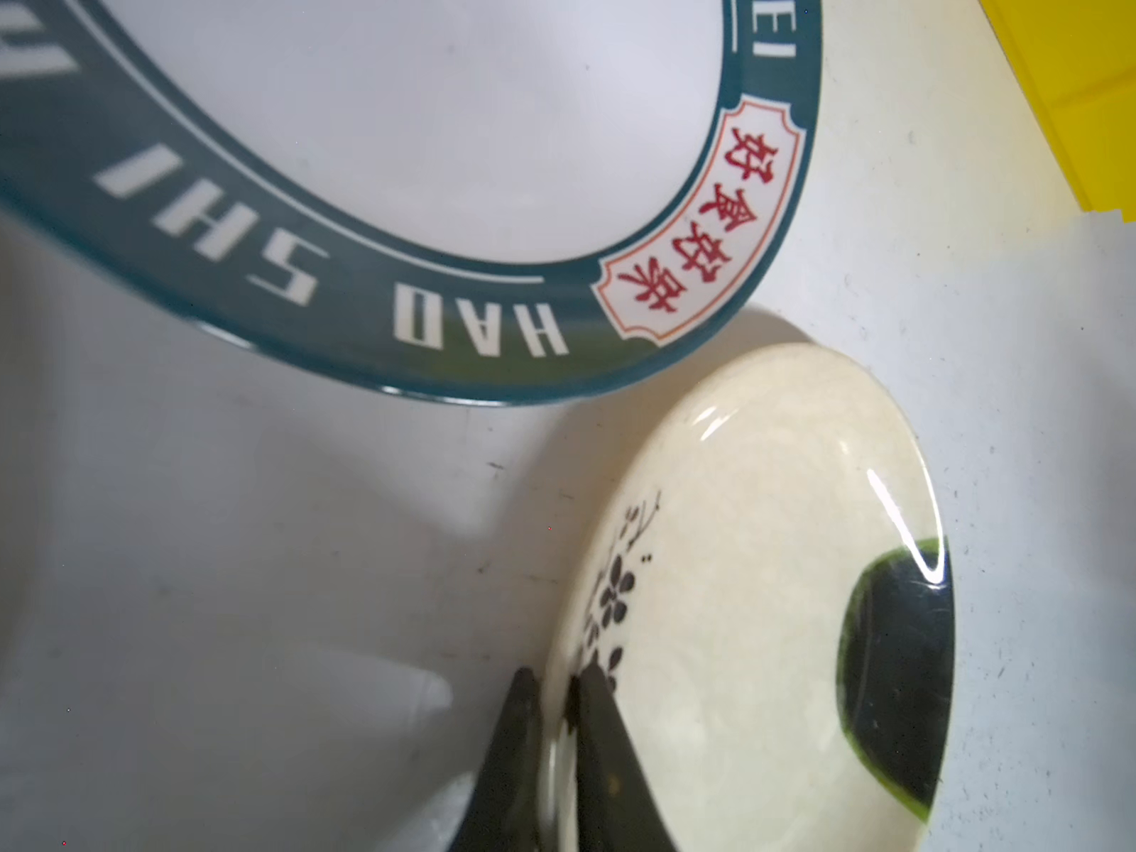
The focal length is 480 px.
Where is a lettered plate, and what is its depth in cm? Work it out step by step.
Location: (460, 202)
Edge pixels: (1, 201), (796, 201)
Span in the image = 796 - 1 = 795 px
Physical span ~ 13.5 cm
Distance = focal length * physical span / span in the image = 480 * 13.5 / 795 = 8.2 cm
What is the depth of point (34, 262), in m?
0.062
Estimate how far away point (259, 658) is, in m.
0.073
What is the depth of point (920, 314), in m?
0.184
